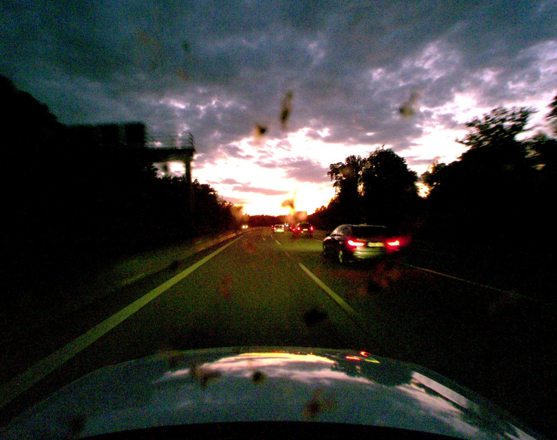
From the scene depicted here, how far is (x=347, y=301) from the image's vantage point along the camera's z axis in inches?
241

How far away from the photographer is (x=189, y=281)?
26.7 ft

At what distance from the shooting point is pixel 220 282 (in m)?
8.01

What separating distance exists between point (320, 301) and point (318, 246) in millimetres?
14395

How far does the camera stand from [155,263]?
10484mm

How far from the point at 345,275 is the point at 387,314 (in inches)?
151

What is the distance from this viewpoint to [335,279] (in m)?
8.48

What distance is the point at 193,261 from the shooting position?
12.7 metres

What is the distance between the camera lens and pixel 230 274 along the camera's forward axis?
9304mm

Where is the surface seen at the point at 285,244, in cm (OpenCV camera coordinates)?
(41, 166, 2258)

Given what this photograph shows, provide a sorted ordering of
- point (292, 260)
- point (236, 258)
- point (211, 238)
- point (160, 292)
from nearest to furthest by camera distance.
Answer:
1. point (160, 292)
2. point (292, 260)
3. point (236, 258)
4. point (211, 238)

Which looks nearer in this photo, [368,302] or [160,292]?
[368,302]

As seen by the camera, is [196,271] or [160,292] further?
[196,271]

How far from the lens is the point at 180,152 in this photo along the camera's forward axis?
22891mm

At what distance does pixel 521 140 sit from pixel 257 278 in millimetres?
84011

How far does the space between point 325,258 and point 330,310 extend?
8.15m

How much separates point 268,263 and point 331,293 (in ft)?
17.3

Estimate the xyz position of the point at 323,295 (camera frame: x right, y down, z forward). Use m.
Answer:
(0.88, 1.48, 6.65)

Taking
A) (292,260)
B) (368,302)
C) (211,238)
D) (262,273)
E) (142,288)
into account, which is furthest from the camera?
(211,238)

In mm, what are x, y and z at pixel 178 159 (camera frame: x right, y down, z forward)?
(-7105, -4204, 22855)

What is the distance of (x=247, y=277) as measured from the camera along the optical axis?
877 cm

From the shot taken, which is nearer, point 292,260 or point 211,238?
point 292,260

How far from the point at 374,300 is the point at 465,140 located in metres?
81.0
